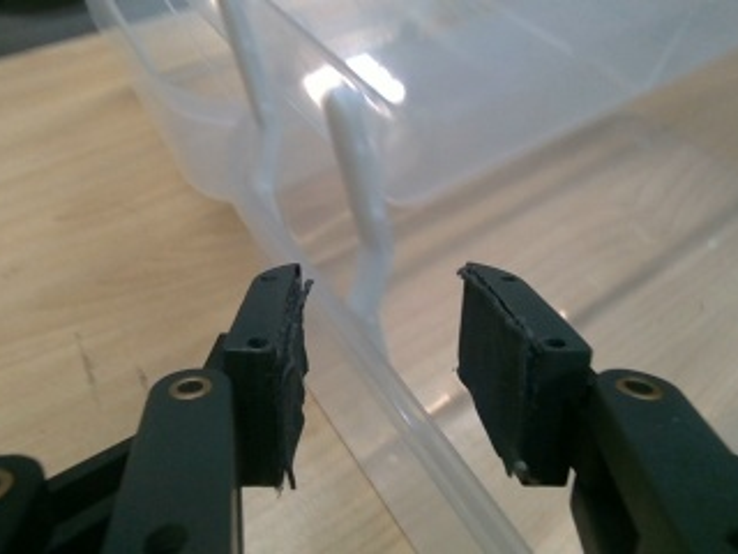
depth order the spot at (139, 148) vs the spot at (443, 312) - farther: spot at (139, 148)
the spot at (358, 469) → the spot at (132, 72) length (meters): 0.315
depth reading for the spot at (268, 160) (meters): 0.160
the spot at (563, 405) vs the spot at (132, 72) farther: spot at (132, 72)
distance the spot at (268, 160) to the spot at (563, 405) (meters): 0.118
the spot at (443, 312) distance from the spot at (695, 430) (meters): 0.191
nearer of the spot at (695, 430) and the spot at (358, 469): spot at (695, 430)
